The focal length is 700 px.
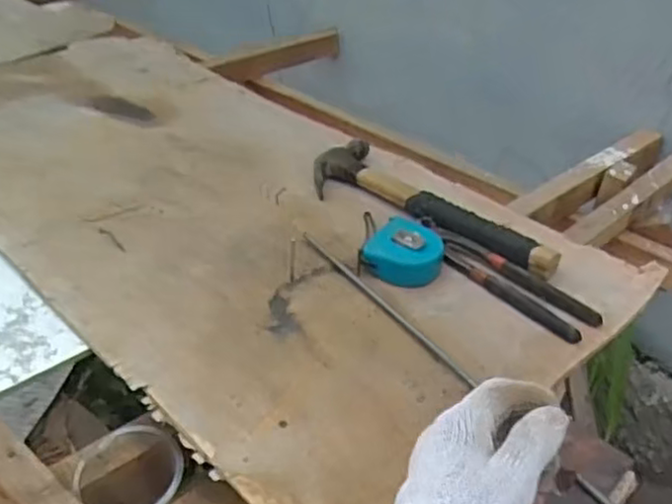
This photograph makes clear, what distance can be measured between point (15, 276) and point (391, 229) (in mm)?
404

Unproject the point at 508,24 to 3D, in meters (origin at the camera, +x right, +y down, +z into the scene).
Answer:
(0.353, -0.466, 1.425)

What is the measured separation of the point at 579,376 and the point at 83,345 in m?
0.881

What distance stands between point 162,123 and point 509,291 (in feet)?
1.925

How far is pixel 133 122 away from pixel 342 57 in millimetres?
763

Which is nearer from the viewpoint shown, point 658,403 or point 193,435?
point 193,435

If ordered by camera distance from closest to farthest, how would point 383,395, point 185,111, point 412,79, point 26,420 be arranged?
point 383,395 < point 185,111 < point 412,79 < point 26,420

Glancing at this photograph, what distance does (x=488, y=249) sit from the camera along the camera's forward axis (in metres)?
0.771

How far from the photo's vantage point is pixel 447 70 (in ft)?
5.072

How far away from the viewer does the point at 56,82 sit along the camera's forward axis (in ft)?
3.664

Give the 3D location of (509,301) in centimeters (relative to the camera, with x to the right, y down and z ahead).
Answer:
(17.7, 5.1, 71.1)

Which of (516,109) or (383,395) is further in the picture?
(516,109)

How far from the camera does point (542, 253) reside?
0.745m

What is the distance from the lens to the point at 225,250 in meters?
0.774

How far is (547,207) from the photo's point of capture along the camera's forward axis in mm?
1072

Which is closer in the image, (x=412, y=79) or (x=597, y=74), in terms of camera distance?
(x=597, y=74)

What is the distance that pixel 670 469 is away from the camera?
1.439m

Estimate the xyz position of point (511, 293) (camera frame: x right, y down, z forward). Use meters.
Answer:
(0.181, 0.042, 0.718)

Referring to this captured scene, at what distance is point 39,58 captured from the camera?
46.80 inches

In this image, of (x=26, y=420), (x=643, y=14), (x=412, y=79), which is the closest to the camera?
(x=643, y=14)

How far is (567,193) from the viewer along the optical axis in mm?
1092

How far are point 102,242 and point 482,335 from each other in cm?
42.4

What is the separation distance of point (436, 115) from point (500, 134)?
6.45 inches
